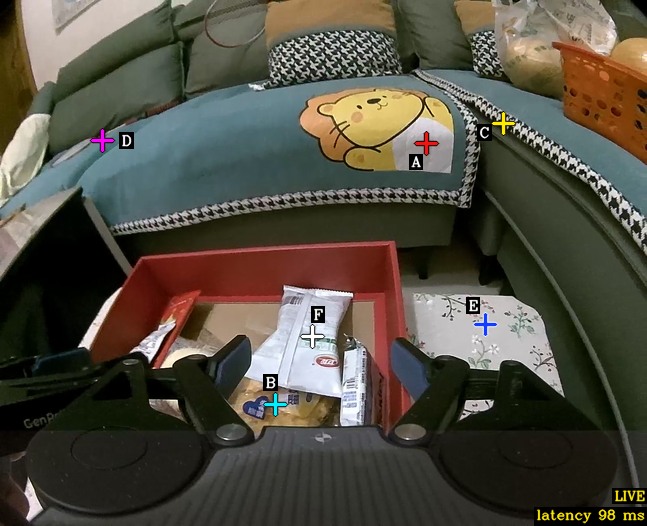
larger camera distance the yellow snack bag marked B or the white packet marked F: the white packet
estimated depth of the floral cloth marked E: 266 millimeters
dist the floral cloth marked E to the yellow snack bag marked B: 211 millimeters
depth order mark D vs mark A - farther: mark D
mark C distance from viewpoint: 346 millimeters
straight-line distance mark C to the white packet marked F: 399 millimeters
